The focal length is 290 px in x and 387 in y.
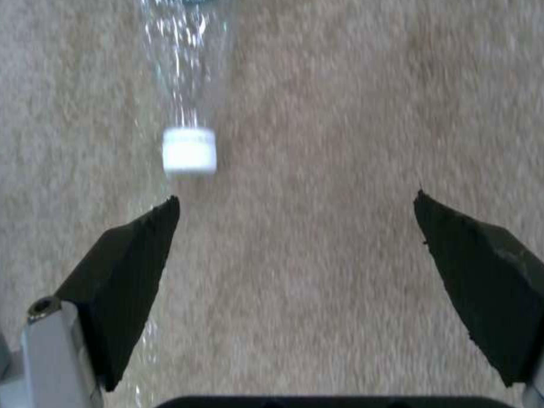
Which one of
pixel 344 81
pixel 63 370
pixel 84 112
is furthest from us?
pixel 84 112

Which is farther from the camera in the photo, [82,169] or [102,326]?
[82,169]

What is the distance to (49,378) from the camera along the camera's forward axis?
0.06 m

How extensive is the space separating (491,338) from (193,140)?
15.6 centimetres

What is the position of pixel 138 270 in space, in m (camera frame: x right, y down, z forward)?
(-0.043, 0.016, 0.095)

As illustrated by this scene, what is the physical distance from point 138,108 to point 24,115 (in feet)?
0.44

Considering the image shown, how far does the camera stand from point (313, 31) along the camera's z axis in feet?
0.61

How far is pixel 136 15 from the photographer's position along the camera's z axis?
9.30 inches

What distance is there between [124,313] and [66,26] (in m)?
0.27

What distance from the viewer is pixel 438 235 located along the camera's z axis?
0.11 meters

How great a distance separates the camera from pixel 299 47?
19.0 centimetres

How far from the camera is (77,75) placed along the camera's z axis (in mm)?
257

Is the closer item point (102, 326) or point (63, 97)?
point (102, 326)

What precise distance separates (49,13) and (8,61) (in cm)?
6.2

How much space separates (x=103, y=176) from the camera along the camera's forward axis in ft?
0.81

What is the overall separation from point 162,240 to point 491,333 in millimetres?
112

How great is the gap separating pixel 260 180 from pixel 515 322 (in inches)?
5.80

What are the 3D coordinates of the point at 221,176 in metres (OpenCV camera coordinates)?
(-0.036, -0.015, 0.210)

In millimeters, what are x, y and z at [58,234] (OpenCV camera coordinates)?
(-195, 21, 265)

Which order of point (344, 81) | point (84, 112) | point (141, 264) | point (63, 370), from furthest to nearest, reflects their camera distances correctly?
point (84, 112), point (344, 81), point (141, 264), point (63, 370)

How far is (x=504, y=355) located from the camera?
0.08m

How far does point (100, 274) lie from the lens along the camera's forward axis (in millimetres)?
80

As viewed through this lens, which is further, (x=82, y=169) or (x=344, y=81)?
(x=82, y=169)
